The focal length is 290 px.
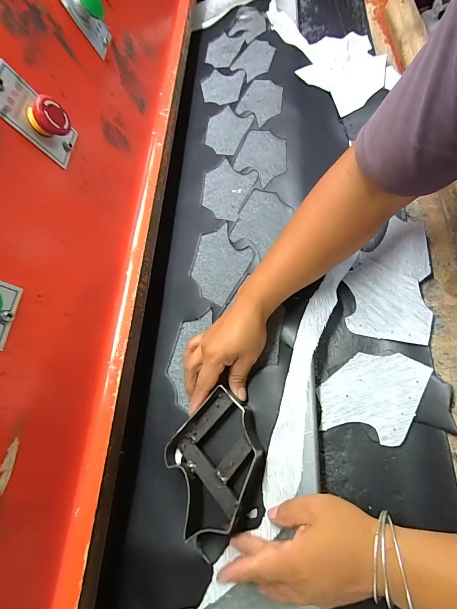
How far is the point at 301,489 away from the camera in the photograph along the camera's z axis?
0.32m

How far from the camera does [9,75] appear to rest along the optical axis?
304 mm

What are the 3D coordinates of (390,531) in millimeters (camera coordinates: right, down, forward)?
(143, 197, 256)

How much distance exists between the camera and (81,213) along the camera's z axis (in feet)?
1.25

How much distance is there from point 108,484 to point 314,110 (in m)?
0.64

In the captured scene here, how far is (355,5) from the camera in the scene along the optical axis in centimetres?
55.4

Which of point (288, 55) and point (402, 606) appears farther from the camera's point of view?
point (288, 55)

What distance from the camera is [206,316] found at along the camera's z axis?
44.5 centimetres

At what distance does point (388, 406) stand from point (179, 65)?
72.7cm

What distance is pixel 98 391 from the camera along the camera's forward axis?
14.87 inches

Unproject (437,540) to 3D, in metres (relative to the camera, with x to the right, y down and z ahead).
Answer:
(0.173, 0.192, 0.236)

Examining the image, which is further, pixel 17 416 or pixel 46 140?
pixel 46 140

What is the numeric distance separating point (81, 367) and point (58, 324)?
0.188 ft

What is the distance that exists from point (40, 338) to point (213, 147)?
451 millimetres

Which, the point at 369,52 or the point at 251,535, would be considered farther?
the point at 369,52

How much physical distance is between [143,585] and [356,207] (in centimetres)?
48.3

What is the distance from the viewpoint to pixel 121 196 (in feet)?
1.48

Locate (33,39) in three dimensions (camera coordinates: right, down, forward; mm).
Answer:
(-209, -290, 327)

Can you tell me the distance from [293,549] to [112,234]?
41.7 centimetres

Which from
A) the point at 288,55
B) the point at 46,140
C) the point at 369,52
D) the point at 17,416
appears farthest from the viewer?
the point at 288,55

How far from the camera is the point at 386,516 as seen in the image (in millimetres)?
269

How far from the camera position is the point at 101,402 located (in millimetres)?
375

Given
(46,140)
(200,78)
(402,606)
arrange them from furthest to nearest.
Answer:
(200,78) → (46,140) → (402,606)
